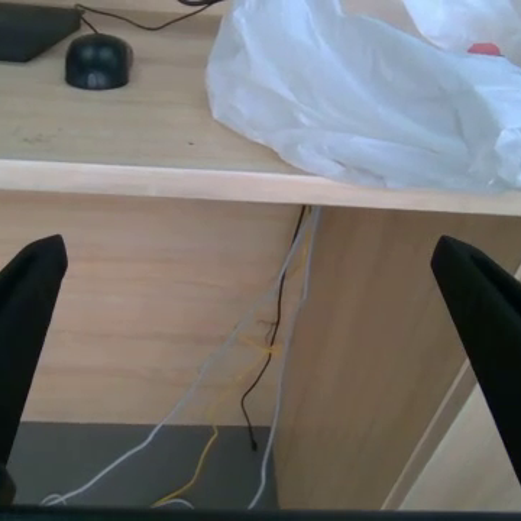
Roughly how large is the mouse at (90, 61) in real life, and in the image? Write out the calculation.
True size ≈ 5.0 cm
Endpoints: (65, 61), (130, 61)
Apparent size = 130 - 65 = 65 px
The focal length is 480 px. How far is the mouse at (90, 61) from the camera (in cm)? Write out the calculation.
Distance from the camera = focal length · true size / apparent size = 480 · 5.0 / 65 = 36.9 cm
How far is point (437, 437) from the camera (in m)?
0.434
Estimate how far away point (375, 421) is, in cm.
56.3
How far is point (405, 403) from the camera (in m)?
0.493
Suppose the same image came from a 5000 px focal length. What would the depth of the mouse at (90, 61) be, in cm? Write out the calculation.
Distance from the camera = focal length · true size / apparent size = 5000 · 5.0 / 65 = 384.6 cm
